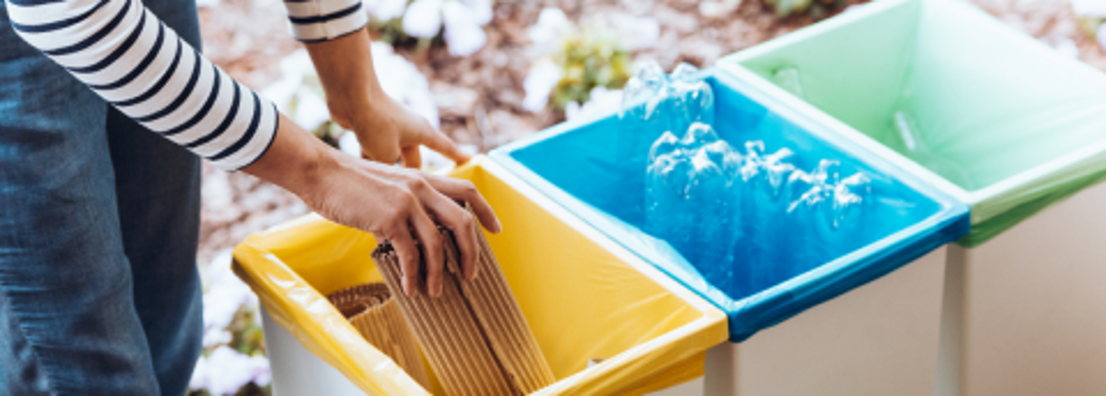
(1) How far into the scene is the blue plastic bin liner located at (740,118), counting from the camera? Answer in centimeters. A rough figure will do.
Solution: 139 centimeters
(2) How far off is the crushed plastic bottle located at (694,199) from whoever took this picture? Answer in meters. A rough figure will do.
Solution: 1.28 meters
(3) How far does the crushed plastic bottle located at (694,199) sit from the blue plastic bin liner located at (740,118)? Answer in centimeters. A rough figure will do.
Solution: 13 centimeters
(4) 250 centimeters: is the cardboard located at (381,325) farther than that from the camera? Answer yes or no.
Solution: no
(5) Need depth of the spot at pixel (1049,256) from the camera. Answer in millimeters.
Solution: 1251 millimeters
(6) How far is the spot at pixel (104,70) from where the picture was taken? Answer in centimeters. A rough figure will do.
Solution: 98 centimeters
